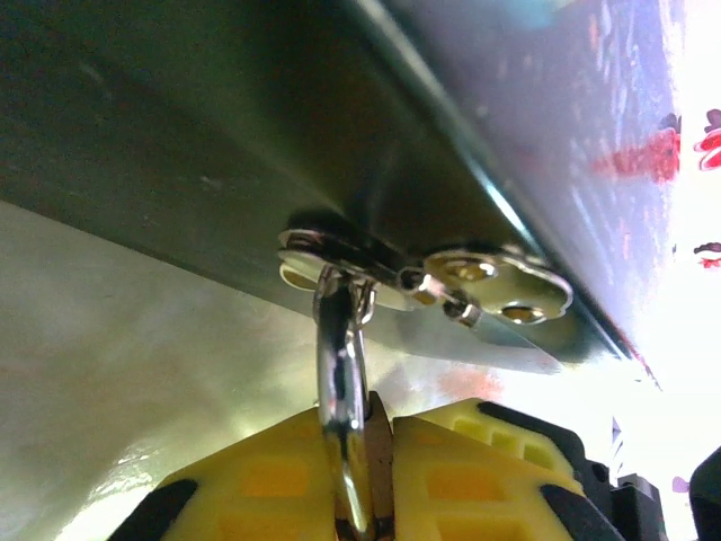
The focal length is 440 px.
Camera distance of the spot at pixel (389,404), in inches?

7 inches.

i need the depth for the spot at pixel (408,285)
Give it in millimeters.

72 millimeters.

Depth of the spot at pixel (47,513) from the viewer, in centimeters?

8 centimeters.

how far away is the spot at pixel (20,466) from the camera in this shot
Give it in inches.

3 inches.

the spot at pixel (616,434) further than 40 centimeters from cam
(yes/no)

Yes.

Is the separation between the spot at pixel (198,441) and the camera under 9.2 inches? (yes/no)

Yes.

